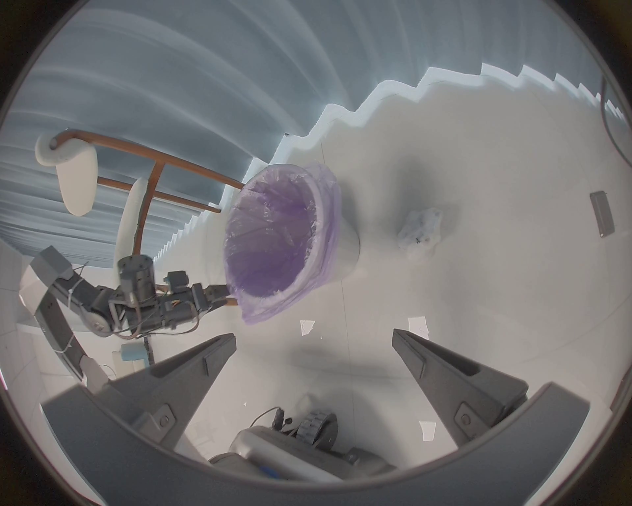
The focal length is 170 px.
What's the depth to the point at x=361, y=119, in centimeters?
About 45.3 cm.
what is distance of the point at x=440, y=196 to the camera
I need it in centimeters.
About 33.1 cm.
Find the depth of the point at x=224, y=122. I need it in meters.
About 0.426 m.
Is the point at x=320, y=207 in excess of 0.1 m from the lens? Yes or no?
Yes.
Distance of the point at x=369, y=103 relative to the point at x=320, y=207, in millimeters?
About 529 mm.
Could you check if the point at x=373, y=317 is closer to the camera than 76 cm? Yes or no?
Yes.
